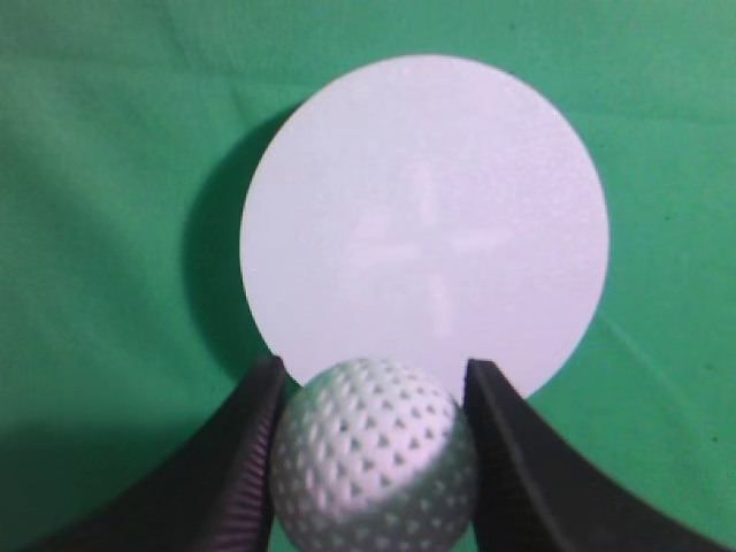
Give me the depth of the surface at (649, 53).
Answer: 19.1 cm
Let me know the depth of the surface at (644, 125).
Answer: 19.1 cm
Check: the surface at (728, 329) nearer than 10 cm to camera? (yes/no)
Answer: No
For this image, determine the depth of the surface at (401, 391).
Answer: 9.9 cm
